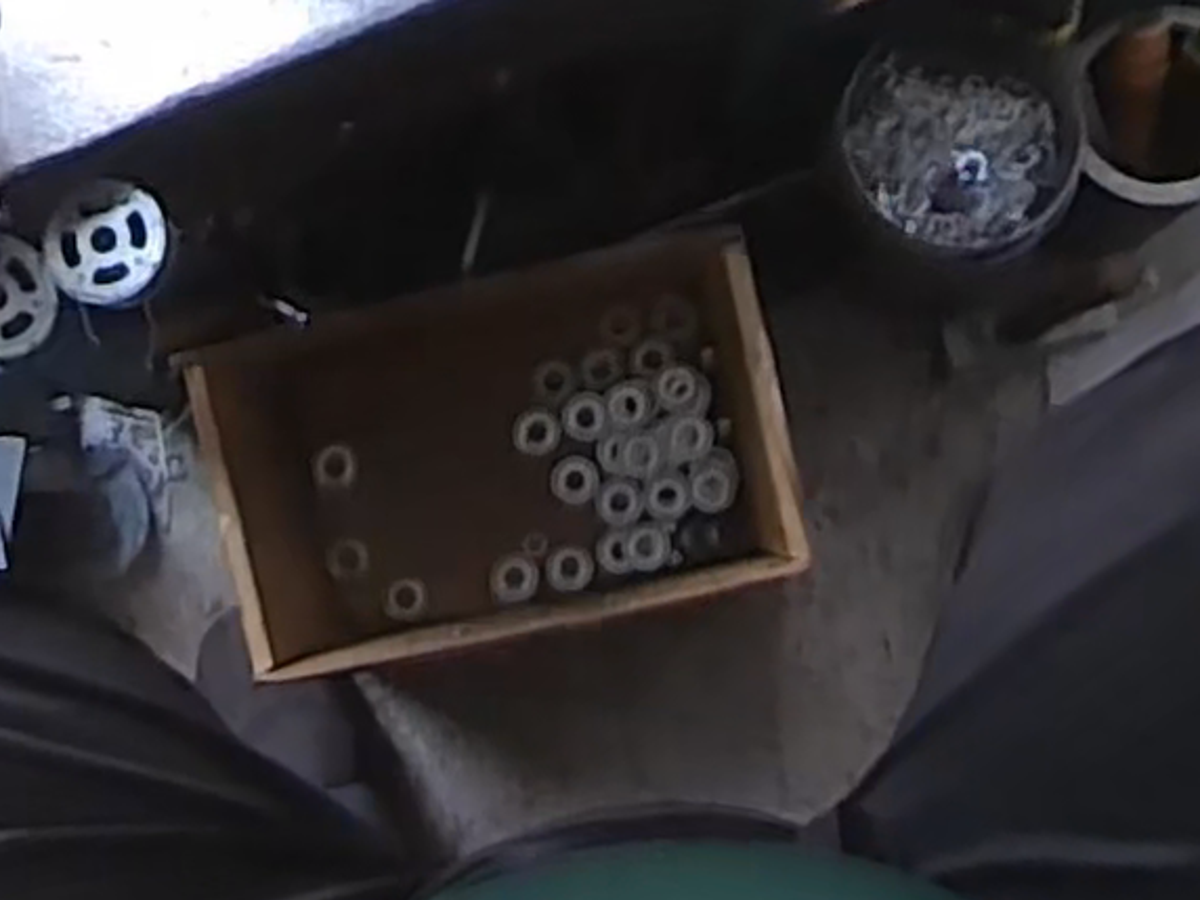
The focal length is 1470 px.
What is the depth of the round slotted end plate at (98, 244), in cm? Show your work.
Opposite edges: (41, 243), (170, 243)
True span ≈ 5.3 cm
Apparent span = 170 - 41 = 129 px
Depth = focal length · true span / apparent span = 1470 · 5.3 / 129 = 60.4 cm
